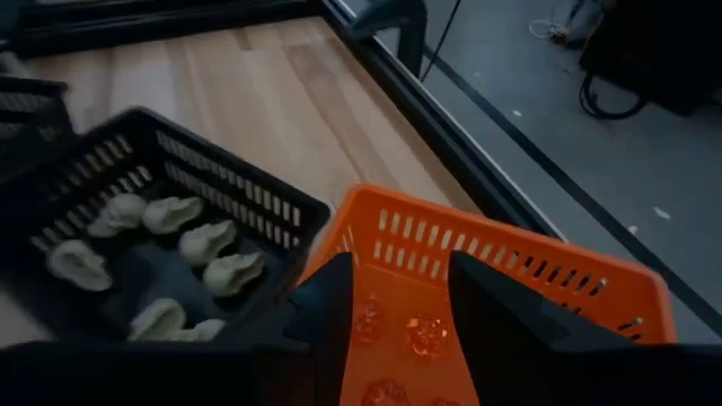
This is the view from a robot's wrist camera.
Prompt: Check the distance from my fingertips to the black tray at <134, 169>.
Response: The black tray at <134, 169> is 209 mm away.

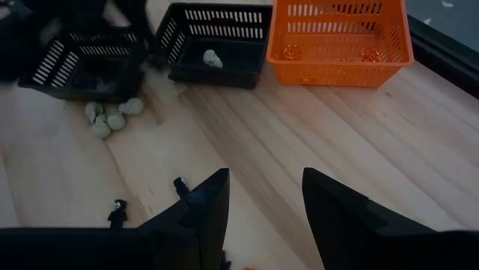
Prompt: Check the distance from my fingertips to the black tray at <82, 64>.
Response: The black tray at <82, 64> is 425 mm away.

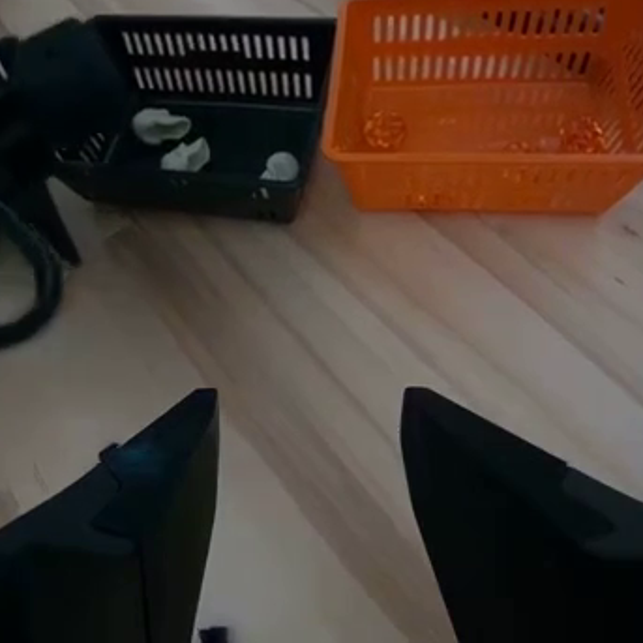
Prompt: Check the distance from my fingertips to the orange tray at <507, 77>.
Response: The orange tray at <507, 77> is 314 mm away.

